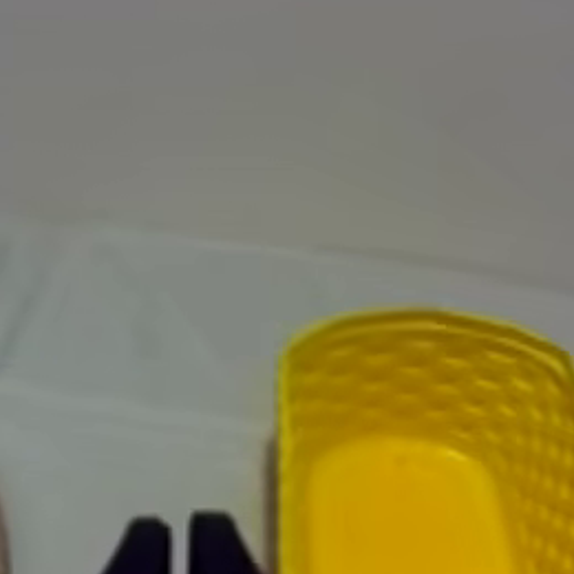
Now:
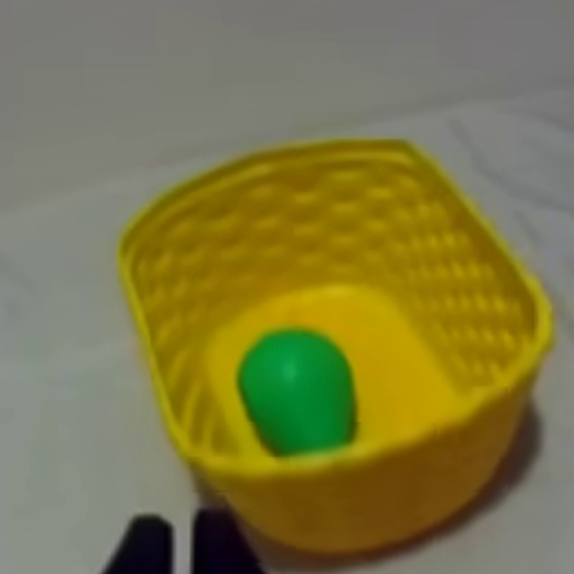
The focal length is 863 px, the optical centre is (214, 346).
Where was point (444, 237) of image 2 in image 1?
[565, 453]
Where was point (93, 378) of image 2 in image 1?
[202, 449]
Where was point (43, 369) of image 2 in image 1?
[157, 420]
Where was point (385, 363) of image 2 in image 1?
[467, 539]
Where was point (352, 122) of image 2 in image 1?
[511, 278]
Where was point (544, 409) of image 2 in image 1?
out of view
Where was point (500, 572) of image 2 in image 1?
out of view
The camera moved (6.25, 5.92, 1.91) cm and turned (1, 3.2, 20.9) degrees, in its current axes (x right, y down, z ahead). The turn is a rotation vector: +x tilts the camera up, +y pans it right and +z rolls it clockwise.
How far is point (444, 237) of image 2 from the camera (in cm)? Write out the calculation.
In image 1: (565, 453)
Lens distortion: too large to triangulate
Depth by eye ≈ 45.6 cm
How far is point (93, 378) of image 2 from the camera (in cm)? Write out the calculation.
In image 1: (202, 449)
Lens distortion: small
With the camera's turn undone = (202, 449) rotated by (-1, -3.2, -20.9) degrees = (195, 470)
Disparity in x = 195 − 93 = 102 px
Pixels from centre = 195 − 214 = -19 px
Depth = (focal length × move right − pixels from centre × move ahead) ÷ disparity = (863 × 6.25 − (-19) × 1.91) ÷ 102 = (5393.75 − (-36.29)) ÷ 102 = 5430.04 ÷ 102 = 53.2 cm
